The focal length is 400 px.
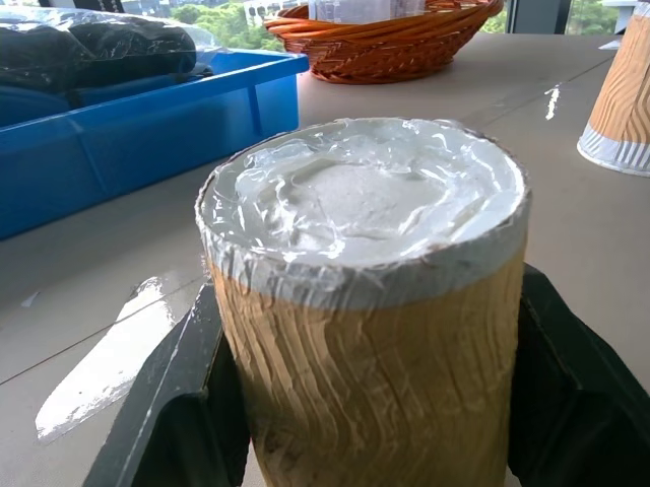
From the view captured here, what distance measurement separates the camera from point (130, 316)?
0.176 metres

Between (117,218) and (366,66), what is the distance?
0.297 metres

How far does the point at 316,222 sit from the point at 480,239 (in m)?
0.024

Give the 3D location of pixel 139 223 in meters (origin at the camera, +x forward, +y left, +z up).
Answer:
(0.242, 0.113, 0.013)

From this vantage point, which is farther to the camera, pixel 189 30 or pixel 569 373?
pixel 189 30

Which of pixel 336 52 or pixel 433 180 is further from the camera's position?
pixel 336 52

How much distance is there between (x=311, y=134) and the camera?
8.7 centimetres

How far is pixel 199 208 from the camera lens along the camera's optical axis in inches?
2.56

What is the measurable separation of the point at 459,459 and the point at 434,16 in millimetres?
414

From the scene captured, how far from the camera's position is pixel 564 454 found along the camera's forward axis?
6.0 centimetres

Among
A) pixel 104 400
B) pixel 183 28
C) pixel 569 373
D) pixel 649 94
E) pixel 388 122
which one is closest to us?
pixel 569 373

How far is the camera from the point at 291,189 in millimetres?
71

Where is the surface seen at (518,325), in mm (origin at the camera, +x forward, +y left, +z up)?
(68, -33, -14)

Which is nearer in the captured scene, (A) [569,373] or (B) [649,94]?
(A) [569,373]

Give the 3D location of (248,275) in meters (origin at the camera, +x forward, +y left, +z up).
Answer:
(0.055, 0.011, -0.004)

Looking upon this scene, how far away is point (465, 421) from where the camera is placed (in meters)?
0.060

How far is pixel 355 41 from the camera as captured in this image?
0.382 metres

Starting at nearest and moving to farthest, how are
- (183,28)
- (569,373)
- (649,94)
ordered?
(569,373) < (649,94) < (183,28)

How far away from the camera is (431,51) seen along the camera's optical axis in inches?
16.35

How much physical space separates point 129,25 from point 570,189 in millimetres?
309

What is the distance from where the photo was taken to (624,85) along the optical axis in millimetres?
221

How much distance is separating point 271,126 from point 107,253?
163 millimetres

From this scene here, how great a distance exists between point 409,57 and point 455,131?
0.384 meters
